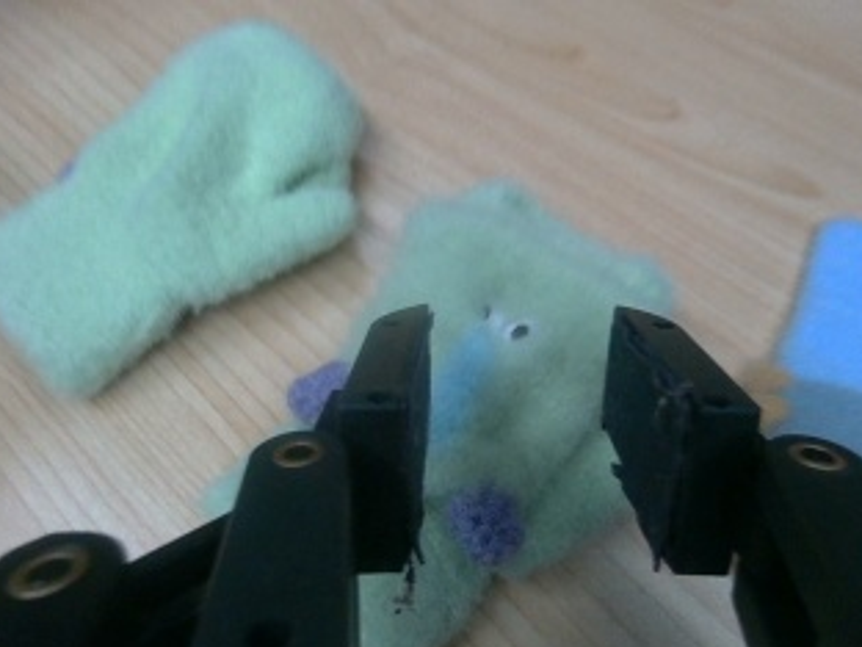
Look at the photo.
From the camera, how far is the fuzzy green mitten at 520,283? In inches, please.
4.7 inches
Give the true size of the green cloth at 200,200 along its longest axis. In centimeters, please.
10.6 centimeters
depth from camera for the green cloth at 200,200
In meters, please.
0.156 meters
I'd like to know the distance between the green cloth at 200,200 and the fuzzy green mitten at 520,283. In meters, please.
0.091 meters
